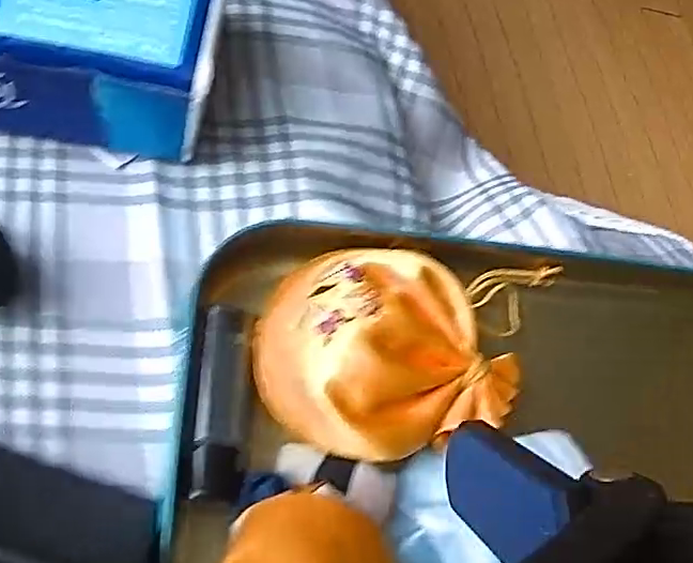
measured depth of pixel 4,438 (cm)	25.7
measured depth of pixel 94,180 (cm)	31.0
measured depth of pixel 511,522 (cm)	12.3
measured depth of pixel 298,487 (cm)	24.7
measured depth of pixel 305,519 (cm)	23.1
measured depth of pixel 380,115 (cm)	37.1
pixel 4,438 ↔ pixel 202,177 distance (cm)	13.3
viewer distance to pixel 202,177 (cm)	32.4
